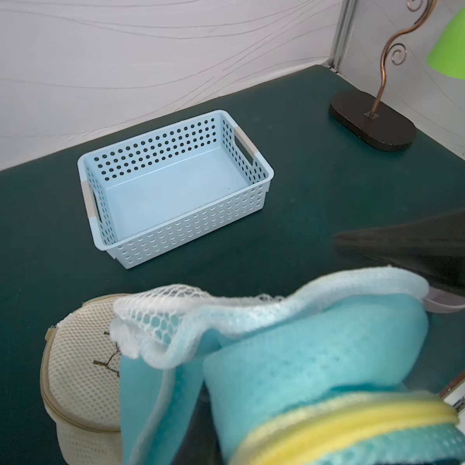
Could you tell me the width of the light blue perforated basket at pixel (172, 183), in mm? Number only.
295
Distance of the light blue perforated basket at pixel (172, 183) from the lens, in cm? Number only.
53.5
